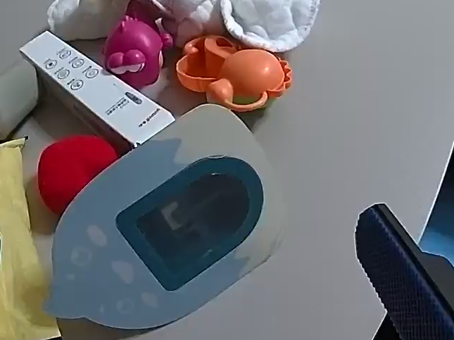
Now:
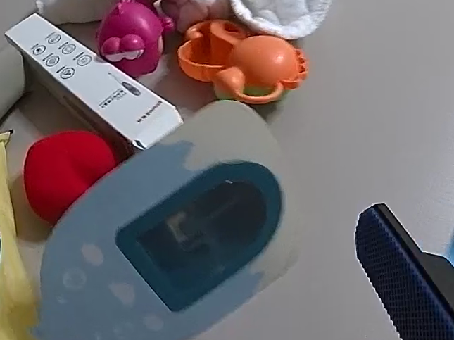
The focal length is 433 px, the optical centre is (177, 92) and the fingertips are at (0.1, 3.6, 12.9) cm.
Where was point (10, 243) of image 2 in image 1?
[24, 234]
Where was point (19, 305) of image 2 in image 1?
[32, 286]
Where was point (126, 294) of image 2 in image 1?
[126, 272]
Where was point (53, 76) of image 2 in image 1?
[64, 87]
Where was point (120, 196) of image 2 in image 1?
[119, 185]
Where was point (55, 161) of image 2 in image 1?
[66, 161]
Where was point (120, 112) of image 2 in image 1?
[123, 119]
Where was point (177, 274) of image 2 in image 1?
[171, 258]
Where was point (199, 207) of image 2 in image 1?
[189, 197]
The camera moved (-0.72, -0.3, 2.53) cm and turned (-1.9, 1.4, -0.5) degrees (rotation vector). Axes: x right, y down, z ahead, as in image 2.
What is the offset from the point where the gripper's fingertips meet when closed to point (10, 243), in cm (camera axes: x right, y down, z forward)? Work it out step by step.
Same point in image 1: (24, 234)
Lens distortion: large, but it mostly cancels out here
With the camera's turn undone = (24, 234) rotated by (1.9, -1.4, 0.5) degrees = (12, 218)
Shift in y = 218 - 243 = -25 px
Pixels from centre = 218 - 92 = 126 px
Depth = (focal length · move down - pixels from centre · move ahead) / shift = (433 · (-0.3) - 126 · 2.53) / (-25) = (-129.9 - 318.78) / (-25) = -448.68 / (-25) = 17.9 cm
Right of the camera ≈ -7.6 cm
Down from the camera ≈ 7.0 cm
From the fingertips = (right, down, depth) - fingertips = (-7.6, 7.0, 17.9) - (0.1, 3.6, 12.9) = (-7.7, 3.4, 5.0) cm
Would the fingertips close on that exact spot? no
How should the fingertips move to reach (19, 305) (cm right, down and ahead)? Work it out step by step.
Same point in image 1: (32, 286)
Lens distortion: too large to triangulate
Depth by eye ≈ 14.7 cm
Right of the camera ≈ -6.2 cm
Down from the camera ≈ 8.4 cm
From the fingertips = (right, down, depth) - fingertips = (-6.2, 8.4, 14.7) - (0.1, 3.6, 12.9) = (-6.3, 4.8, 1.8) cm
Would the fingertips close on that exact spot? no
